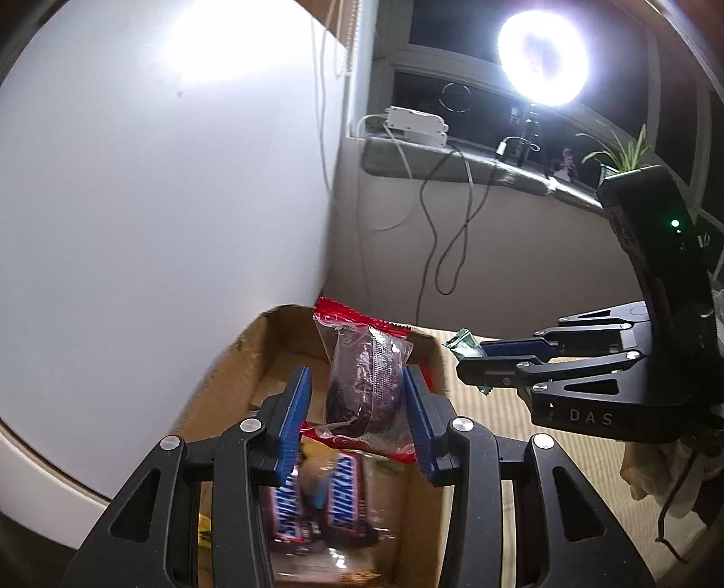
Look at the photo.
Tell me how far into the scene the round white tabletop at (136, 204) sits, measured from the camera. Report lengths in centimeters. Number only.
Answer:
10.6
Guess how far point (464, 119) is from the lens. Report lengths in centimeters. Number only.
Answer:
121.1
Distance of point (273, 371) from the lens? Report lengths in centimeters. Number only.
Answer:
26.4
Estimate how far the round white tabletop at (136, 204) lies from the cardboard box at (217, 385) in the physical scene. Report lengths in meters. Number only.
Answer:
0.143
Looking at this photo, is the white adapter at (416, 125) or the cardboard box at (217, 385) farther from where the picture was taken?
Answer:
white adapter
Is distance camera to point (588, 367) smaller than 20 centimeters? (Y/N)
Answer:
Y
